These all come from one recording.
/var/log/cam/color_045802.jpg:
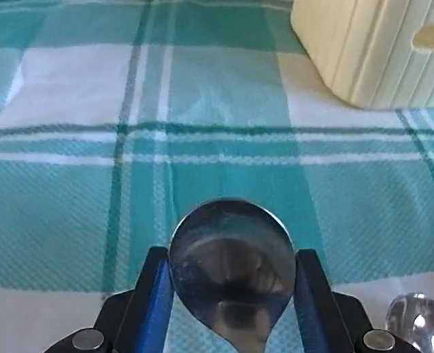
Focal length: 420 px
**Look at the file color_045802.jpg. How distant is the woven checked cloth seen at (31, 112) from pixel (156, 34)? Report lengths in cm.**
10.9cm

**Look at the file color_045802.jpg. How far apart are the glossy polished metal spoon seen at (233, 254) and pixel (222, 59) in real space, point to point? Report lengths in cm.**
18.7cm

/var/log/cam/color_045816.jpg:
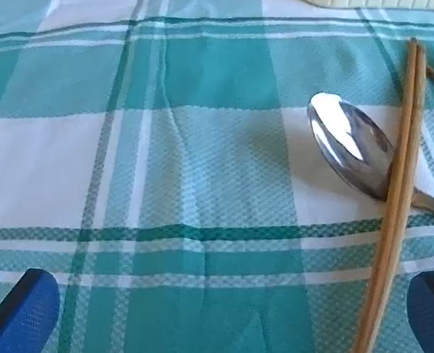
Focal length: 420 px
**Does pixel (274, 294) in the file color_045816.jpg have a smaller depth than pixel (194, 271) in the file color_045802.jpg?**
no

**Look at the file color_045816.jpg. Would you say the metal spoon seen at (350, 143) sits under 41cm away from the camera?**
yes

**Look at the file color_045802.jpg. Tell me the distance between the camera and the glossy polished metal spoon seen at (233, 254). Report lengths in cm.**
11.2cm

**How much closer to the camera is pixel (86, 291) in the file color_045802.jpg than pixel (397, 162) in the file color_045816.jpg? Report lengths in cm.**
2.8cm

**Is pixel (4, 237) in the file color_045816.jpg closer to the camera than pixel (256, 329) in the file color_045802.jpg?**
no

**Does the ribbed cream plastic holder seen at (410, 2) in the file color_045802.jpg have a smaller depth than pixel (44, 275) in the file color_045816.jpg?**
no

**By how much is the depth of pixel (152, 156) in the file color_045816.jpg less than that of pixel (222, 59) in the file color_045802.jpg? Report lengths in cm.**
6.4cm

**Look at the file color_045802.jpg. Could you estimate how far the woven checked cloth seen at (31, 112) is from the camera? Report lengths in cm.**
22.7cm

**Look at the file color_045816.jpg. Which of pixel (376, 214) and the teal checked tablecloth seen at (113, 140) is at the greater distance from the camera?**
the teal checked tablecloth seen at (113, 140)

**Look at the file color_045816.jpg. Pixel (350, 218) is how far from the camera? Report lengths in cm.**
18.3cm

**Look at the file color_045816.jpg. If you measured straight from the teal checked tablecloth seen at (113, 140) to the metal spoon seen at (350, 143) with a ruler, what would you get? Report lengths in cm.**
12.0cm

